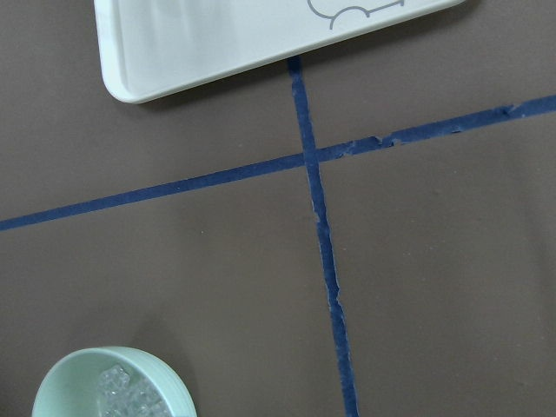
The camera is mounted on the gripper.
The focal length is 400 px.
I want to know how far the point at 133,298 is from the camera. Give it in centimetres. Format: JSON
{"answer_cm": 34.8}

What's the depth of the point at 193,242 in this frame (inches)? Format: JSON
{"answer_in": 13.0}

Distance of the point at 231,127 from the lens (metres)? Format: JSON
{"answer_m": 0.320}

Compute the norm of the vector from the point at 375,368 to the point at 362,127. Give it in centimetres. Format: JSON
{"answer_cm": 16.9}

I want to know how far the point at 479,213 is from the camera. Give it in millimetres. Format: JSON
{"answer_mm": 259}

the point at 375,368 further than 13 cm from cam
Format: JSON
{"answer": true}

